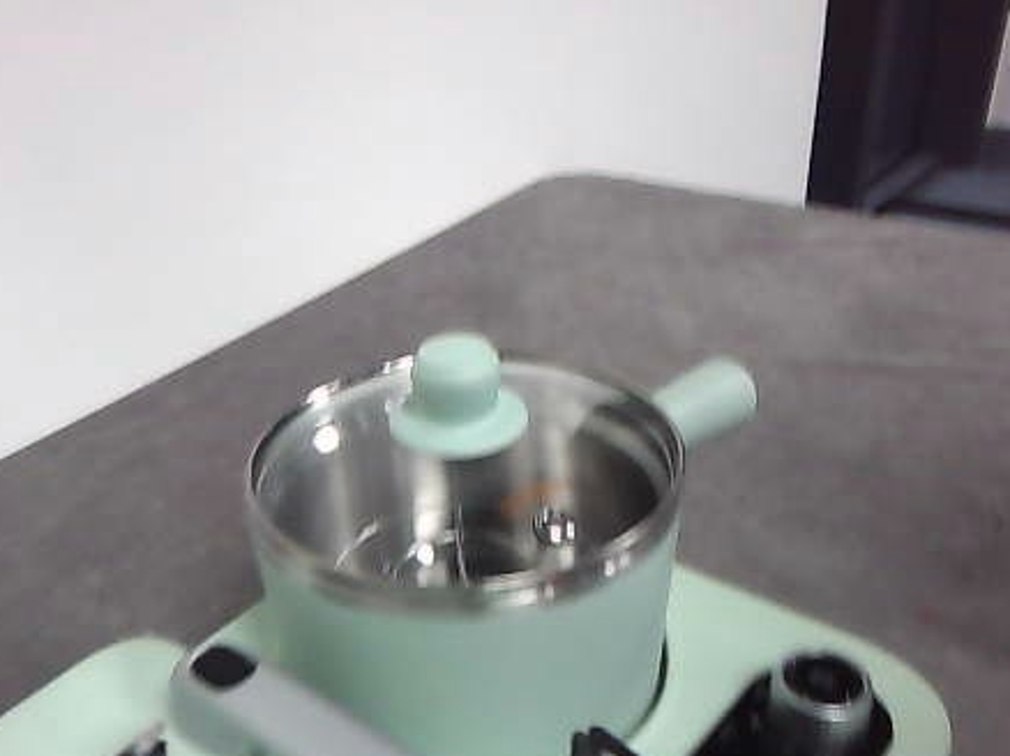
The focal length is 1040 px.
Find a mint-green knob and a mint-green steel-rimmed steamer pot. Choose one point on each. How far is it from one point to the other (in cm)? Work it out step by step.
Mint-green knob: at (457, 416), depth ≈ 36.0 cm
Mint-green steel-rimmed steamer pot: at (529, 611), depth ≈ 32.4 cm
Gap in the image plane ≈ 6.7 cm
Depth gap = 36.0 - 32.4 = 3.6 cm
Straight-line distance = sqrt(gap in the image plane^2 + depth gap^2) = sqrt(6.7^2 + 3.6^2) = 7.6 cm
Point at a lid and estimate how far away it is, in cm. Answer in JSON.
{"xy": [423, 445], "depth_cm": 36.4}
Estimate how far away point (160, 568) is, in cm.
59.2
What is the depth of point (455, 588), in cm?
32.0
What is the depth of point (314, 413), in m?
0.425
